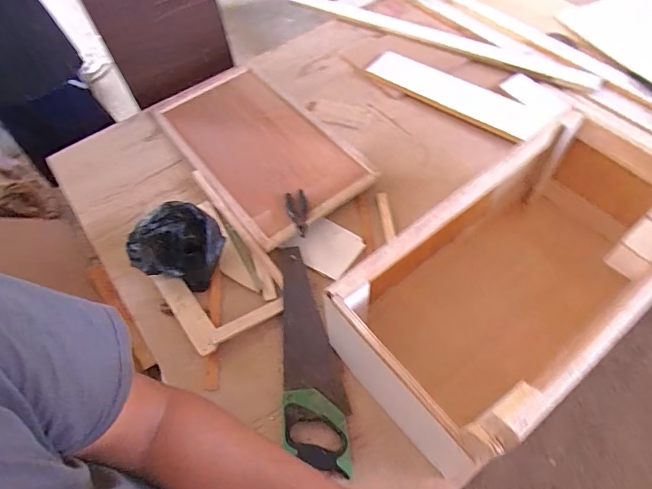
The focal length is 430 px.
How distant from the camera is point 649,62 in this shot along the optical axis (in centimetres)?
123.2

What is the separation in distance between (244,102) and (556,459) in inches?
54.75

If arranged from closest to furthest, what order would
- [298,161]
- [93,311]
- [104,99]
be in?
1. [93,311]
2. [298,161]
3. [104,99]

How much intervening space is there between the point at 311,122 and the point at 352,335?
59.4 centimetres

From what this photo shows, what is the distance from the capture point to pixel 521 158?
2.510 feet

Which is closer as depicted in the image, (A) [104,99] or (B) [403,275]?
(B) [403,275]

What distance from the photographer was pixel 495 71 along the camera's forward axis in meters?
1.190

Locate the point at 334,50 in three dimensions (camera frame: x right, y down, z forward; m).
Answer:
(0.026, -0.576, 1.275)

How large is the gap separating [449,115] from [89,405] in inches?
41.19

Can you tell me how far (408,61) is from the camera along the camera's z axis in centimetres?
123.2

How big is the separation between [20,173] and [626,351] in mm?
2313

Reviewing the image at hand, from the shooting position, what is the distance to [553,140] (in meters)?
0.788

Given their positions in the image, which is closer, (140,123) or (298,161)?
(298,161)

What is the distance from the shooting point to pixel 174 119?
1.148m

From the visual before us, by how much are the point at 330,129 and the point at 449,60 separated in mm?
423

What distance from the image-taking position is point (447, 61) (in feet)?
4.002

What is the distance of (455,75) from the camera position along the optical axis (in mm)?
1203

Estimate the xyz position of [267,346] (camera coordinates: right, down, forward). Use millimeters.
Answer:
(-110, 192, 804)

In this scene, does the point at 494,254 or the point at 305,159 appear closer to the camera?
the point at 494,254

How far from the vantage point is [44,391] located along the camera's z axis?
0.291 metres

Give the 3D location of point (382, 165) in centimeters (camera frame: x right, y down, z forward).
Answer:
(14.0, -19.6, 105.7)

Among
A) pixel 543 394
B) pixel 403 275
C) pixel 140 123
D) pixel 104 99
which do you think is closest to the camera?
pixel 543 394

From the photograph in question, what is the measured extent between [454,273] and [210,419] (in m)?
0.557
